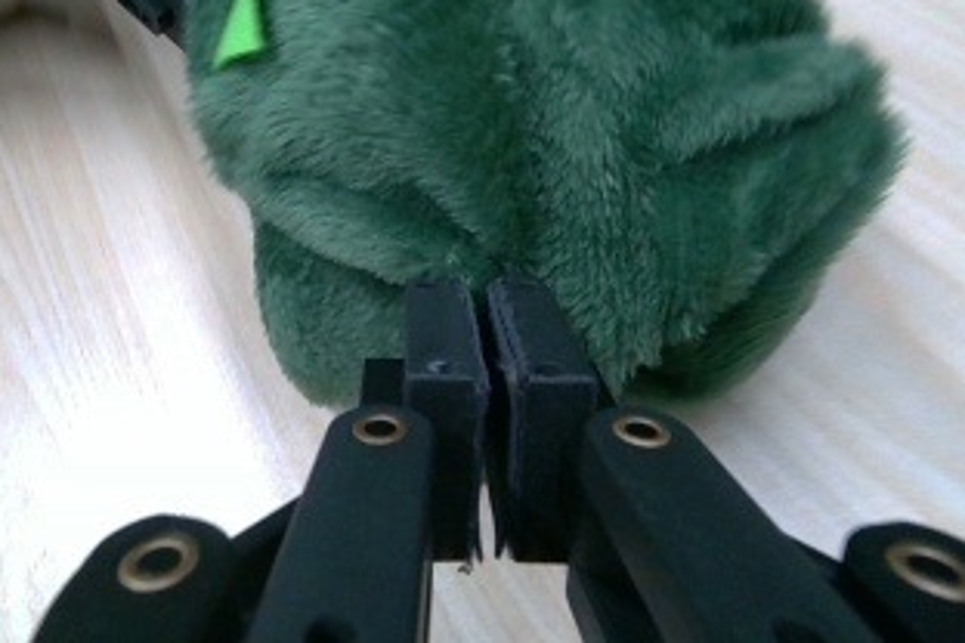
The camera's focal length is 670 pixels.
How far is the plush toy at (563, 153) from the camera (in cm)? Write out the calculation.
Physical size ≈ 12.2 cm
Endpoints: (211, 153), (898, 153)
Size in pixels = 898 − 211 = 687 px
Depth = focal length × physical size ÷ size in pixels = 670 × 12.2 ÷ 687 = 11.9 cm
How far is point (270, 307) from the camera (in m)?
0.11
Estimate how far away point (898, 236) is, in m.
0.15
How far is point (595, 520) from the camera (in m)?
0.07
